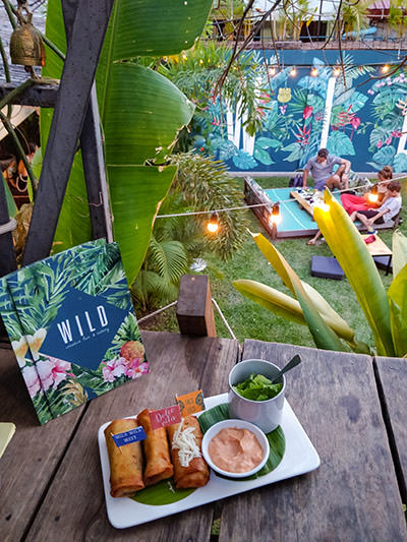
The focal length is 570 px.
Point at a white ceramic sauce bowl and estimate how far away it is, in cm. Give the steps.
Pixel: (251, 407)
Opposite edges: (245, 360), (267, 432)
Size in pixels = sqrt((267 - 245)^2 + (432 - 360)^2) = 75 px
Actual size ≈ 9.9 cm
Depth = focal length * actual size / size in pixels = 570 * 9.9 / 75 = 75.2 cm
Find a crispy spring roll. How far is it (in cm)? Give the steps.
Pixel: (124, 461)
Opposite edges: (120, 420), (126, 496)
Size in pixels = sqrt((126 - 120)^2 + (496 - 420)^2) = 76 px
Actual size ≈ 9.5 cm
Depth = focal length * actual size / size in pixels = 570 * 9.5 / 76 = 71.2 cm
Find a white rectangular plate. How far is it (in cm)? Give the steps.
Pixel: (216, 485)
Opposite edges: (106, 507), (311, 444)
Size in pixels = sqrt((311 - 106)^2 + (507 - 444)^2) = 214 px
Actual size ≈ 26.3 cm
Depth = focal length * actual size / size in pixels = 570 * 26.3 / 214 = 70.1 cm
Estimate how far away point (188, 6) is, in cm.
87.0
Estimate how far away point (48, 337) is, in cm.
79.3
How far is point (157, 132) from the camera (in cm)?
94.2
